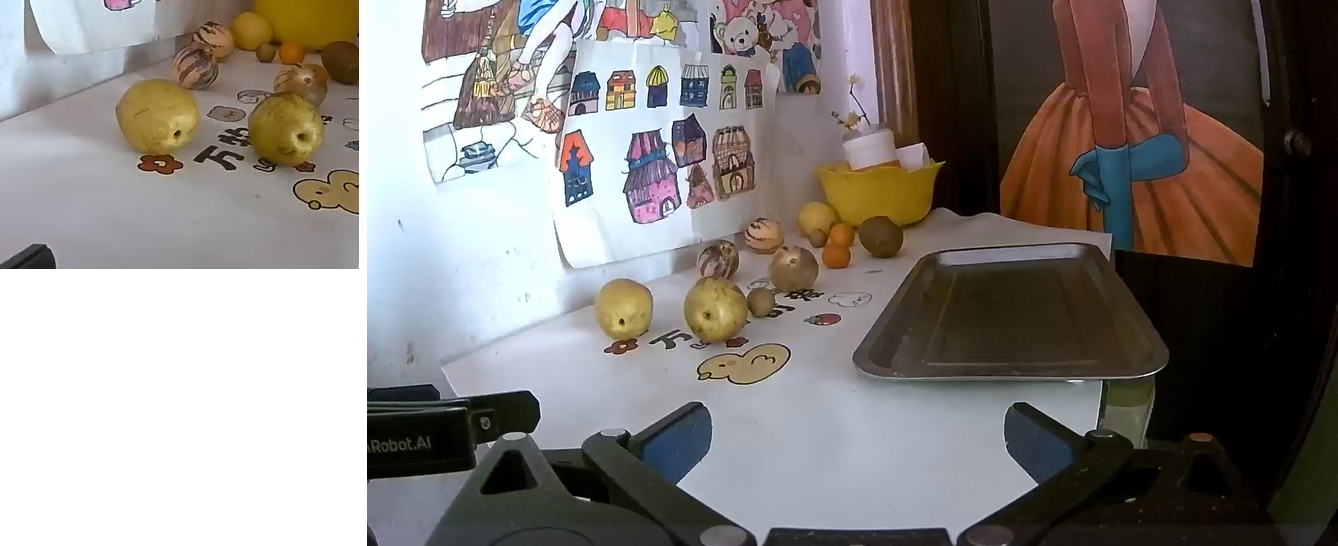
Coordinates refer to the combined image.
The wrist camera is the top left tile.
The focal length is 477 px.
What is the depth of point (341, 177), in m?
0.34
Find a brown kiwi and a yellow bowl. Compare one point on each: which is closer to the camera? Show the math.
Brown kiwi: at (345, 62), depth ≈ 55.3 cm
Yellow bowl: at (310, 17), depth ≈ 66.2 cm
Depths: 55.3 < 66.2
Closer to the camera: brown kiwi
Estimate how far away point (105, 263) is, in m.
0.23
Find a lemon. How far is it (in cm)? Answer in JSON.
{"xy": [249, 29], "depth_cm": 66.2}
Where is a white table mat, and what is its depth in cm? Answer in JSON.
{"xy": [178, 254], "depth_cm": 23.7}
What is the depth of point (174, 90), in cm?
32.7
